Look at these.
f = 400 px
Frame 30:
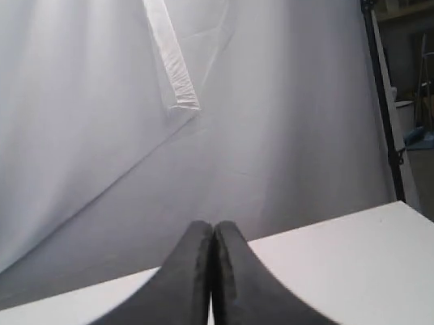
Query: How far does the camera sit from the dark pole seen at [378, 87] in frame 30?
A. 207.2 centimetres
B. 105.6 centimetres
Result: B.
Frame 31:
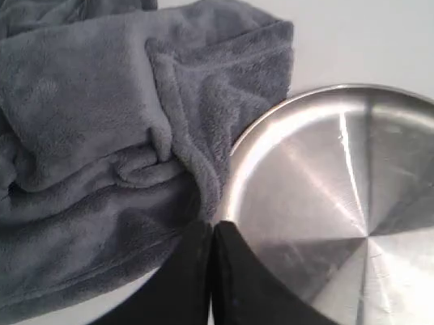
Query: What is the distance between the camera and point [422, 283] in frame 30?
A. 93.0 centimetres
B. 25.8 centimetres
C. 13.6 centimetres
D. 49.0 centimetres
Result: D.
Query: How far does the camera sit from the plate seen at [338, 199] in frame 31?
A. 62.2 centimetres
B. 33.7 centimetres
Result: B.
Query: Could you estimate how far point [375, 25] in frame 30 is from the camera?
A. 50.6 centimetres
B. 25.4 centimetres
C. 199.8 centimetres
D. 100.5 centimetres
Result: D.
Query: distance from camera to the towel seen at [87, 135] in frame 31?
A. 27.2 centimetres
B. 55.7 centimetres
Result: A.
